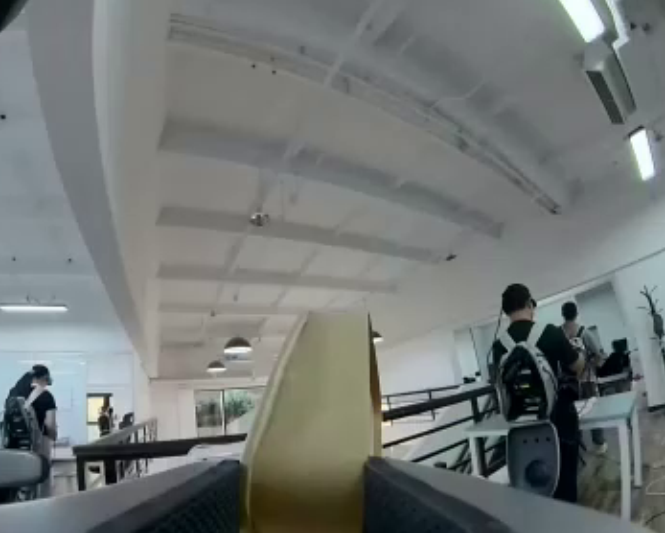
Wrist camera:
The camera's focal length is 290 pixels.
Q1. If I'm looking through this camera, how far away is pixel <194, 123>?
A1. About 254.0 centimeters.

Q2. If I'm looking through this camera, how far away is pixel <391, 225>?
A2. About 499.1 centimeters.

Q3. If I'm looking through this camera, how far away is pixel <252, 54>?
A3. About 187.6 centimeters.

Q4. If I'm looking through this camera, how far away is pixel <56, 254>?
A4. About 362.3 centimeters.

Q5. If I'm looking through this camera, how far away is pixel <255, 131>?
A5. About 279.8 centimeters.

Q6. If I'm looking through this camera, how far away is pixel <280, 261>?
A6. About 549.7 centimeters.

